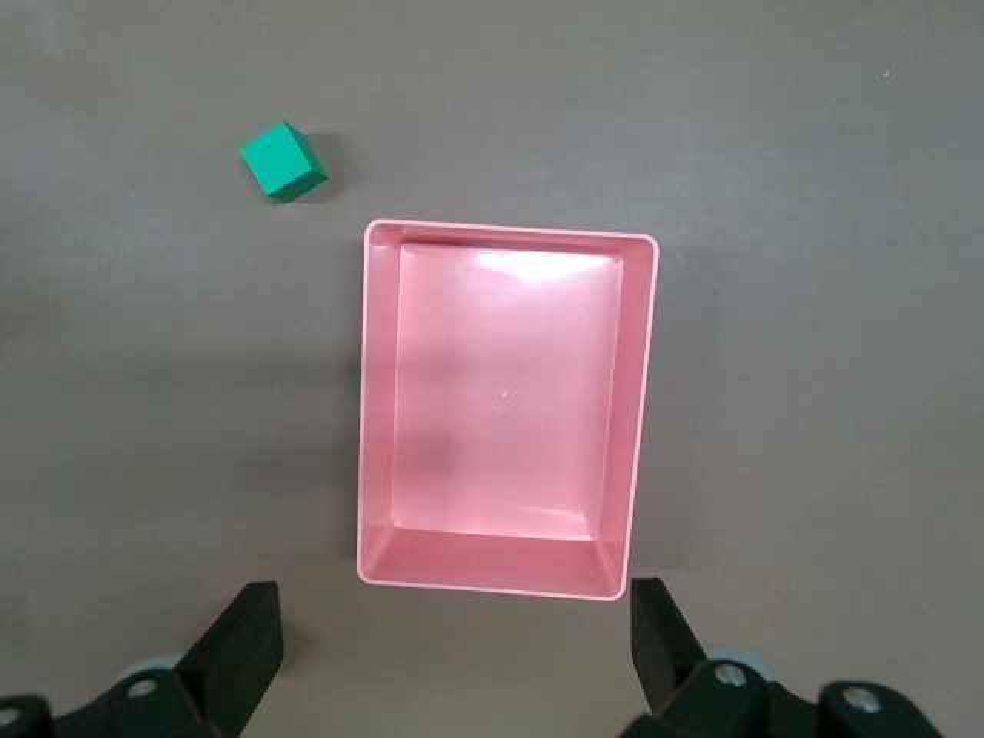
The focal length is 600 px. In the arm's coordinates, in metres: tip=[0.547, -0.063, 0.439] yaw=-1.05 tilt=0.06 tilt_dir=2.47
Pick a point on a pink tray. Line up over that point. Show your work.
Pink tray: at (508, 334)
Where the gripper would land: (506, 368)
Error right in the picture ≈ 0.002 m
Error up in the picture ≈ 0.034 m
Picture right, in the arm's axes = (cos(yaw), sin(yaw)) = (cos(-1.05), sin(-1.05)) = (0.498, -0.867)
Picture up, in the arm's axes = (-sin(yaw), cos(yaw)) = (0.867, 0.498)
Move = error right × picture right + error up × picture up = 0.002 × (0.498, -0.867) + 0.034 × (0.867, 0.498) = (0.030, 0.015) m
New position = tip + move = (0.547, -0.063) + (0.030, 0.015) = (0.577, -0.048) m
Distance to move = √(0.030² + 0.015²) = 0.034 m
Lined up already (within 0.02 m)? 0.034 ≥ 0.02, so no
